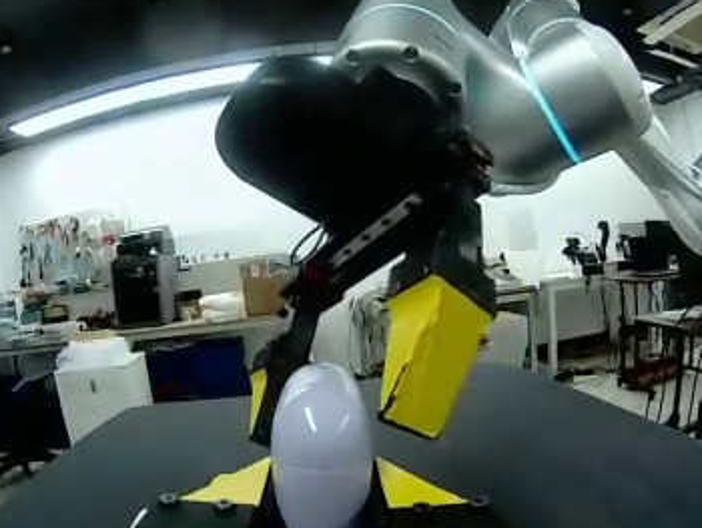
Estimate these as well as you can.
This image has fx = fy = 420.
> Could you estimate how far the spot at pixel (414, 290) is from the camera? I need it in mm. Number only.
118
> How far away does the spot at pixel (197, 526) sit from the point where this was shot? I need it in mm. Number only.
69
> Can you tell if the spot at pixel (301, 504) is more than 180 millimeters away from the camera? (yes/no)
No.
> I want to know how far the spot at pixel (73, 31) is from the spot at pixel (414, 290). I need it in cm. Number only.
374.3
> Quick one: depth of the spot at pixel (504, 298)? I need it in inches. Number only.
93.4
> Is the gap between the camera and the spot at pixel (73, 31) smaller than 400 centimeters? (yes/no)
Yes.
